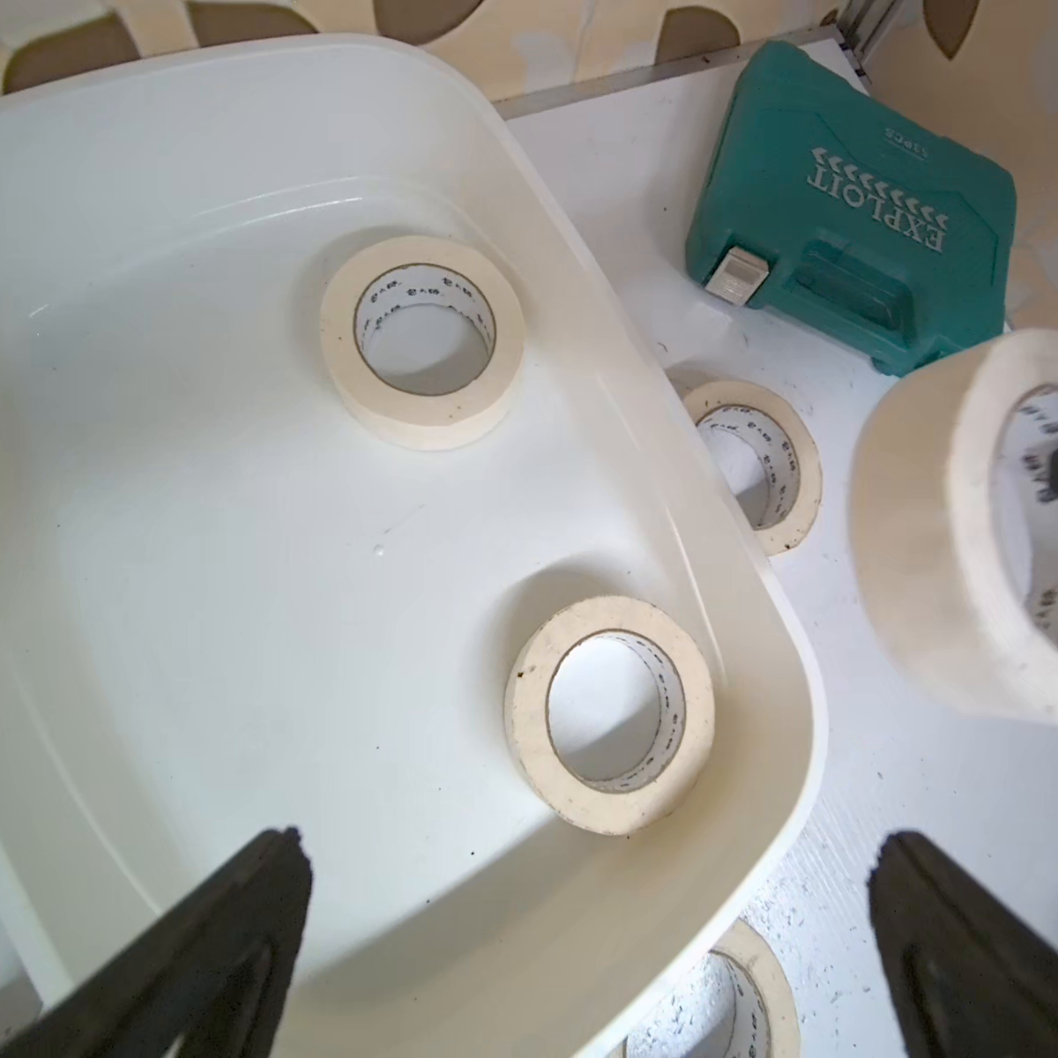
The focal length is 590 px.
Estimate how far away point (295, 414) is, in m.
0.35
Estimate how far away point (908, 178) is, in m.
0.44
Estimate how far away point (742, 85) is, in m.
0.44
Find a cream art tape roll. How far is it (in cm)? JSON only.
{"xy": [1045, 663], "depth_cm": 17.0}
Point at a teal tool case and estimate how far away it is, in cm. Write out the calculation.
Pixel: (851, 229)
Edge pixels: (715, 152), (1005, 284)
Size in the image = √((1005 - 715)² + (284 - 152)²) = 319 px
Real size ≈ 23.6 cm
Depth = focal length · real size / size in the image = 590 · 23.6 / 319 = 43.6 cm
